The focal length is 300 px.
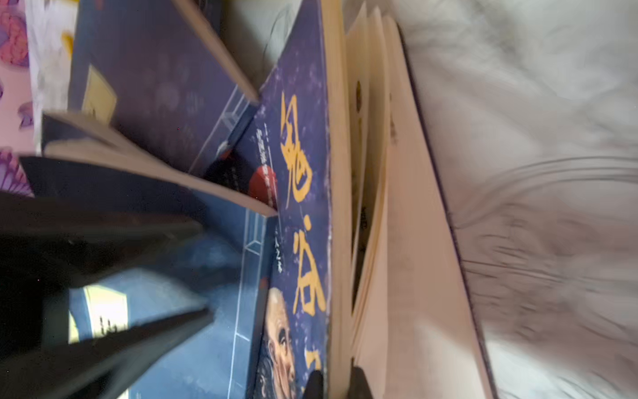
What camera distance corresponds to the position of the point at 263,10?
0.175m

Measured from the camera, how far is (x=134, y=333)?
11.7 centimetres

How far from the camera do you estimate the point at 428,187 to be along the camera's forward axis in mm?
117

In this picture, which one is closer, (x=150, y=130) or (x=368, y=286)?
(x=368, y=286)

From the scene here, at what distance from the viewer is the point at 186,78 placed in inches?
6.44

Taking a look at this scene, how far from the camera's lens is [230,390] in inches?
6.20

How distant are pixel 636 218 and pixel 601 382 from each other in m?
0.051

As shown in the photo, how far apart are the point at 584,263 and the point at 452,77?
75 millimetres

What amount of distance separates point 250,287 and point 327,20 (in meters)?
0.109

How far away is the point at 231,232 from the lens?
0.144 metres

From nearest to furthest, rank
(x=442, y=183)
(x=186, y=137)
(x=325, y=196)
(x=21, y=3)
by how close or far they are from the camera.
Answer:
(x=325, y=196)
(x=442, y=183)
(x=186, y=137)
(x=21, y=3)

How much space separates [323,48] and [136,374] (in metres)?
0.152

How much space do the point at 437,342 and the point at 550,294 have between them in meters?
0.043

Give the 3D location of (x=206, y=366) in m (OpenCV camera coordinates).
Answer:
(-0.060, 0.084, 0.162)

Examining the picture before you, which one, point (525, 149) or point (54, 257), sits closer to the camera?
point (525, 149)

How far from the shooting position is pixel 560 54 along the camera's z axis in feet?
0.311

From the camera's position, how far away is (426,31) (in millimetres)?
121

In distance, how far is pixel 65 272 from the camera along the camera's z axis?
5.41 inches

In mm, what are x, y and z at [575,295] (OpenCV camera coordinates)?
(85, 30, 94)

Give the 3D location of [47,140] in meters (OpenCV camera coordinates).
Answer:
(-0.153, -0.030, 0.181)

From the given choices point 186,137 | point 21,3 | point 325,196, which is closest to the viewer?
point 325,196

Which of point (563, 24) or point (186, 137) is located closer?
point (563, 24)
